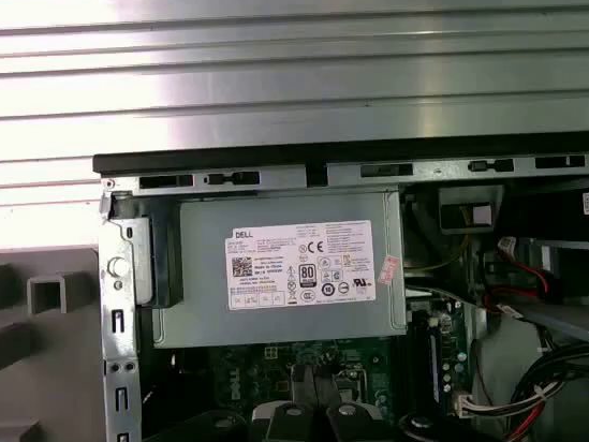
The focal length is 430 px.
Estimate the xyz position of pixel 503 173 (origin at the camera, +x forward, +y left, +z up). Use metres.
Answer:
(0.220, -0.108, 0.025)

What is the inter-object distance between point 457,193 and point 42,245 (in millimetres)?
346

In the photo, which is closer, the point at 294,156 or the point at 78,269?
the point at 294,156

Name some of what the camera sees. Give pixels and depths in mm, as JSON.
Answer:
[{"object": "labelled power supply", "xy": [278, 274], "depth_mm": 223}, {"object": "grey fixture", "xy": [9, 317], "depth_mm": 365}]

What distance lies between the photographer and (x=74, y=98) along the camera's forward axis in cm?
37.6

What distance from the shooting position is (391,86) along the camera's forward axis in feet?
1.273

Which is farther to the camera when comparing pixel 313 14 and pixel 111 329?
pixel 313 14

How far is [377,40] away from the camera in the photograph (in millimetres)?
388

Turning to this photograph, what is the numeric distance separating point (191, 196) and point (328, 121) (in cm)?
20.3

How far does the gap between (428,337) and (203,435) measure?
28.7 centimetres

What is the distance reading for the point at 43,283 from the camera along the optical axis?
0.337 meters

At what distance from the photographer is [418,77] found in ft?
1.278

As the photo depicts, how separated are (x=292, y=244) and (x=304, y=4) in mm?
265

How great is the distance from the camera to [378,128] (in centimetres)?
38.7

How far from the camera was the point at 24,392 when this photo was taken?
14.32 inches

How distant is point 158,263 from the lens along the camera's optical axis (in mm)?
210

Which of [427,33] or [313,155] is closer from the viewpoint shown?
[313,155]

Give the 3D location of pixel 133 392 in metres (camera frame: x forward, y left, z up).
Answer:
(0.207, 0.079, -0.084)
